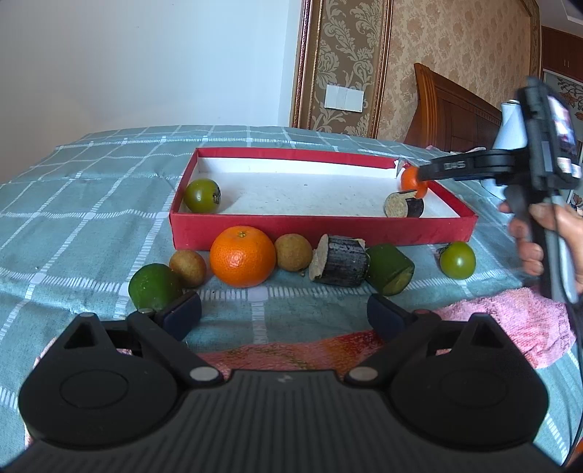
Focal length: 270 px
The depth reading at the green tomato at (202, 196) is 23.7 cm.
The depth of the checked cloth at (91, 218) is 23.1 cm.
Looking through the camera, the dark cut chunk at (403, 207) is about 27.3 cm away.
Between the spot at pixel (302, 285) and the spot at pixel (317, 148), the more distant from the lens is the spot at pixel (317, 148).
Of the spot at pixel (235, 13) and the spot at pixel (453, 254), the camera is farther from the spot at pixel (235, 13).
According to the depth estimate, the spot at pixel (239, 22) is 71.0 cm from the camera.
